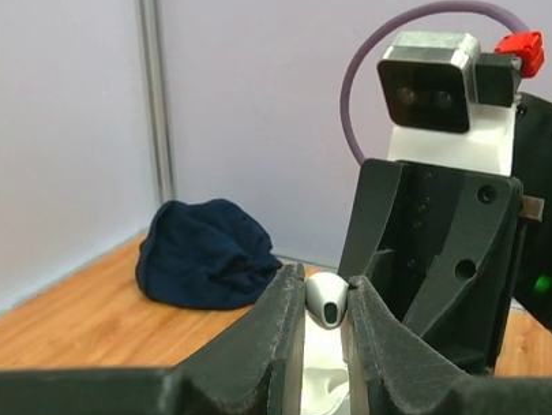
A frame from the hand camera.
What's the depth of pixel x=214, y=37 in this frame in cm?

Approximately 85.4 cm.

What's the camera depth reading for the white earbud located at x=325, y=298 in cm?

Approximately 14.1 cm.

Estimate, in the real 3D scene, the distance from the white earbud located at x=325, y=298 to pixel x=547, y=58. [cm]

Approximately 63.3 cm.

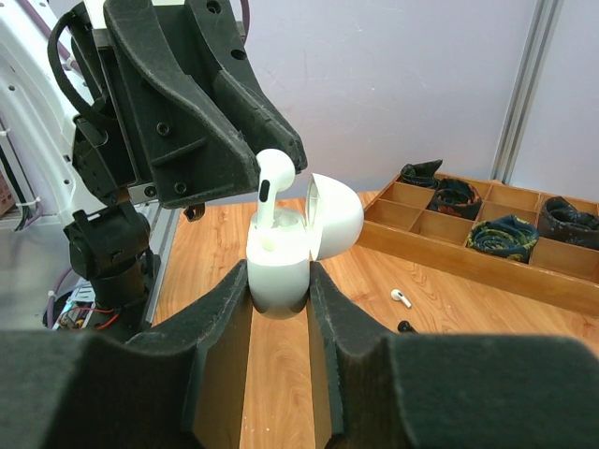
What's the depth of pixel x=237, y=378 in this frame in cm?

Approximately 10.1 cm.

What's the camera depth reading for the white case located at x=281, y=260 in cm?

Approximately 11.0 cm.

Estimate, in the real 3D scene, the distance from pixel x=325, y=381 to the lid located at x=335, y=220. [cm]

Approximately 5.7 cm.

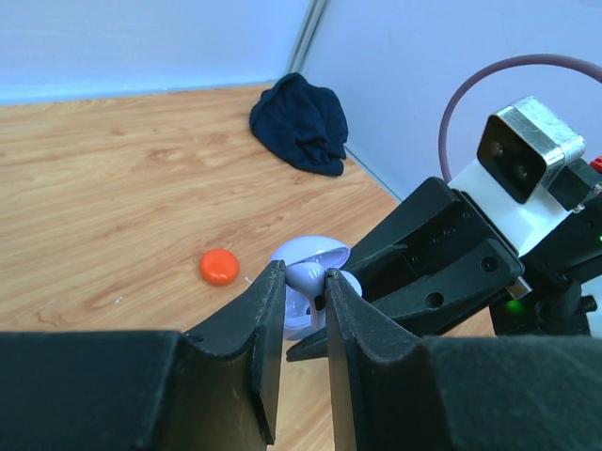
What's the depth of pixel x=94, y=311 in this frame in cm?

Approximately 37.8 cm.

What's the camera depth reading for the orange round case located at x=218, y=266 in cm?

Approximately 45.3 cm.

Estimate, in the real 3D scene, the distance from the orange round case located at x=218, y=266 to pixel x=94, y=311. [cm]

Approximately 14.0 cm.

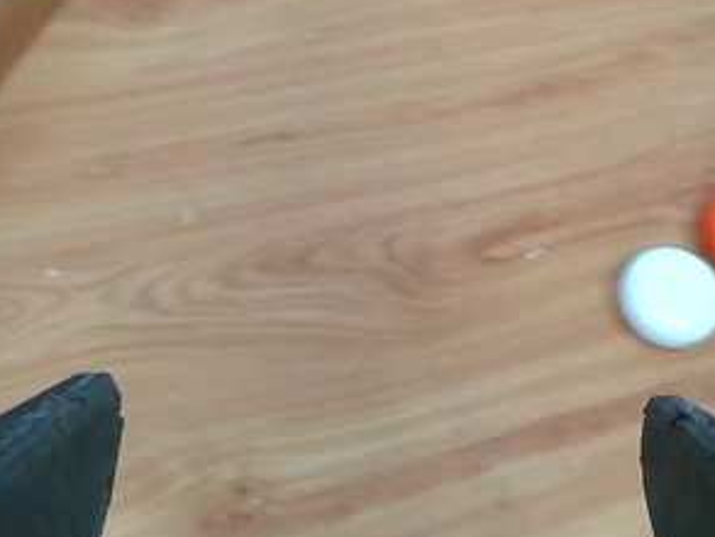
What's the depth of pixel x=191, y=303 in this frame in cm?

Approximately 42.2 cm.

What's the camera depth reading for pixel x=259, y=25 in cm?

Approximately 49.7 cm.

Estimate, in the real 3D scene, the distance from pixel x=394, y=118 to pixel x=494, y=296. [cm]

Approximately 10.7 cm.

